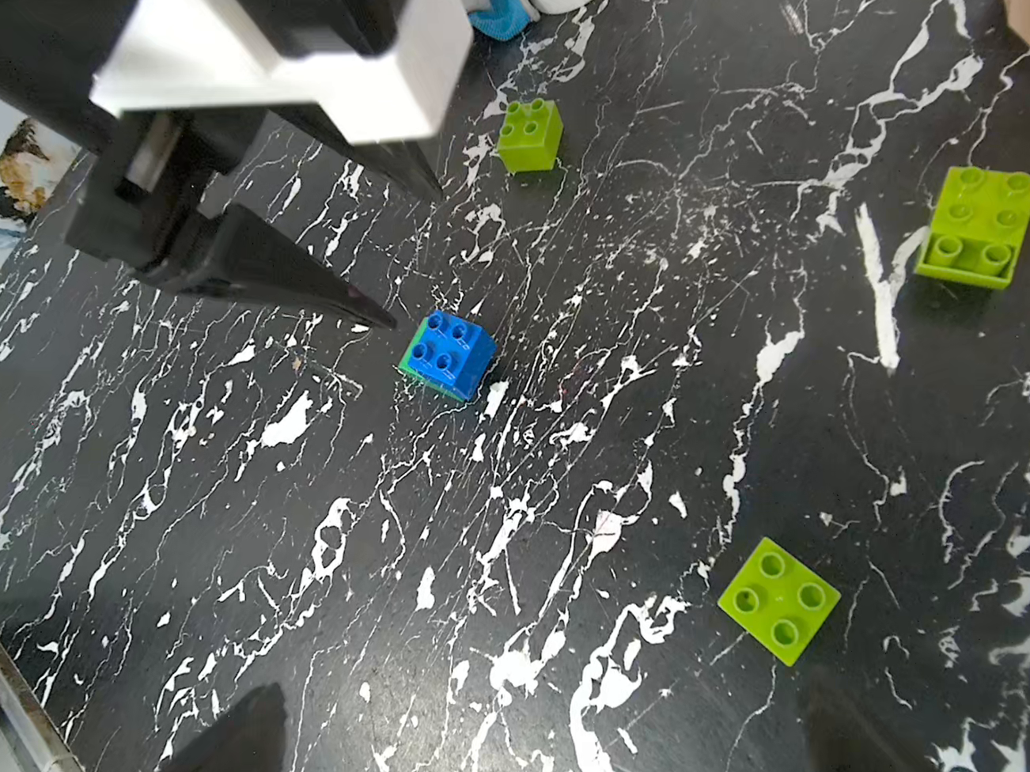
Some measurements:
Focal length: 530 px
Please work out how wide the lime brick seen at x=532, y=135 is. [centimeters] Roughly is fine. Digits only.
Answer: 4
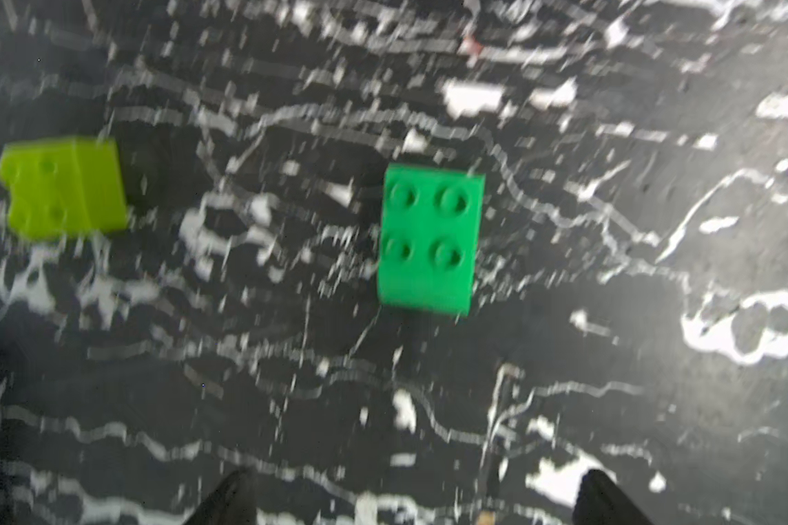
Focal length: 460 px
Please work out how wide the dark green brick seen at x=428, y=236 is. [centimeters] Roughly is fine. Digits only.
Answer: 3
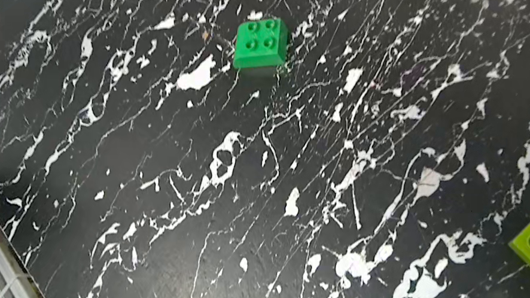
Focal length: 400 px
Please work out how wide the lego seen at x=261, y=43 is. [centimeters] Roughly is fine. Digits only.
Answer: 5
